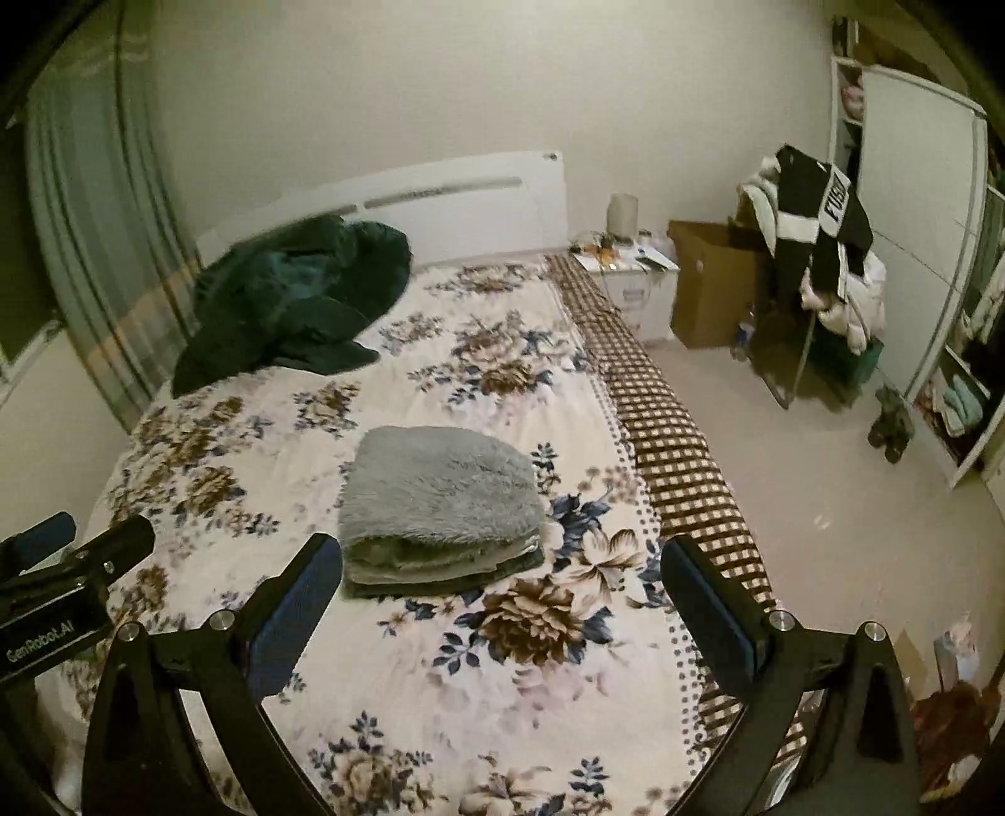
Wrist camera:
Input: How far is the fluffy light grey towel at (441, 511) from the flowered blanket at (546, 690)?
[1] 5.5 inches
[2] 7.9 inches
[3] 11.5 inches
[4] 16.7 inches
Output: 3
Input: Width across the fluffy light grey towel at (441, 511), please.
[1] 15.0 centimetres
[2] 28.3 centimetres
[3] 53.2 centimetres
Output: 2
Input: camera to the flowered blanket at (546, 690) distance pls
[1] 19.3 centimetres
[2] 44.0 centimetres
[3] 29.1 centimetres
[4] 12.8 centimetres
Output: 2
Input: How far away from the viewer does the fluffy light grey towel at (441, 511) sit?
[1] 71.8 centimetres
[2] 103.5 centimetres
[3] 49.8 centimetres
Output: 3
